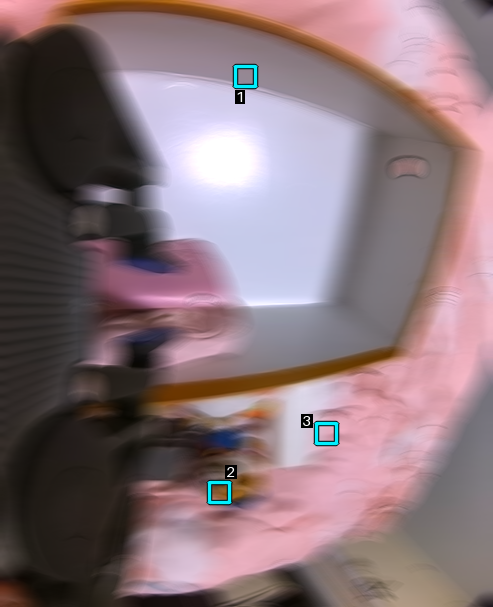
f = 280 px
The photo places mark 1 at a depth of 158 millimetres.
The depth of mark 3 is 365 millimetres.
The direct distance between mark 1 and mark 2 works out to 400 millimetres.
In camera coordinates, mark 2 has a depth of 274 millimetres.
